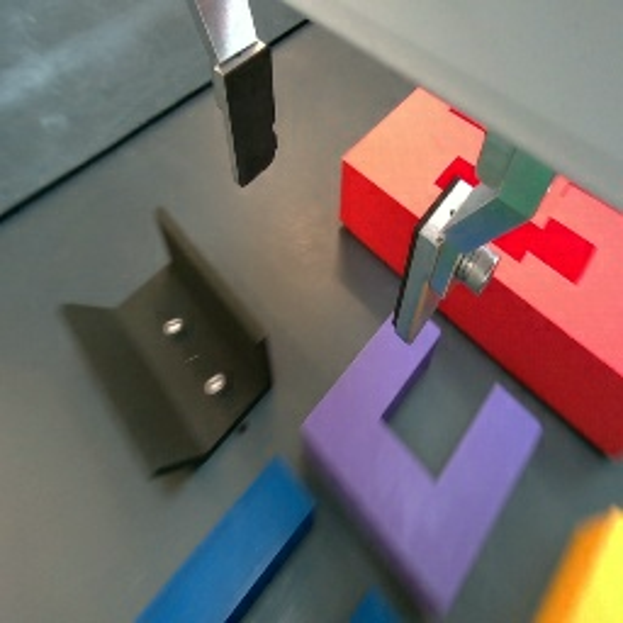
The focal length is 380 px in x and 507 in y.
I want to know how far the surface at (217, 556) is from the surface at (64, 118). 34.5 centimeters
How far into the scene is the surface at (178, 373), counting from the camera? 26.4 centimeters
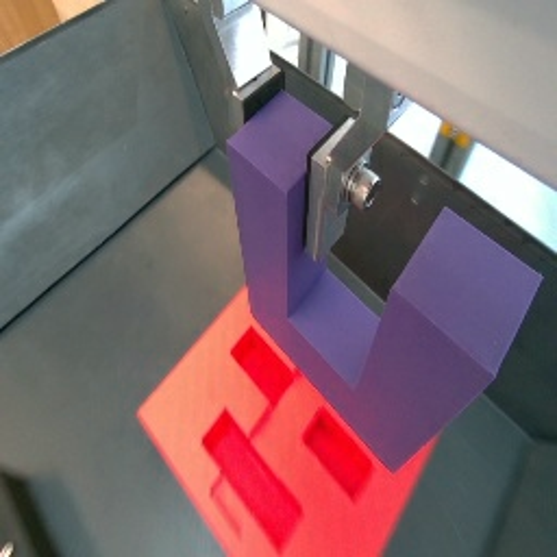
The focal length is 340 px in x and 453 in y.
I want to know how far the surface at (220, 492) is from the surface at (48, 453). 20.7 centimeters
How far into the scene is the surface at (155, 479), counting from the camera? 36.2 centimeters
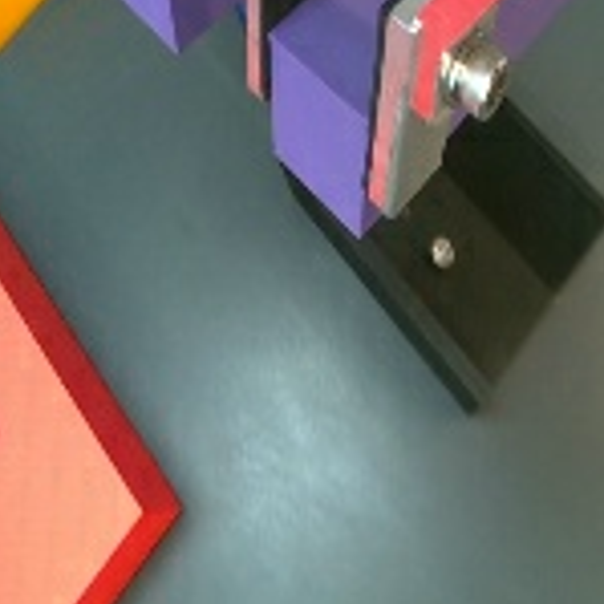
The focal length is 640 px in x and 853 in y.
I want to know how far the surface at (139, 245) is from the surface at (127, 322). 3.1 centimeters
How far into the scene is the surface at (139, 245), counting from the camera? 33.6 centimeters
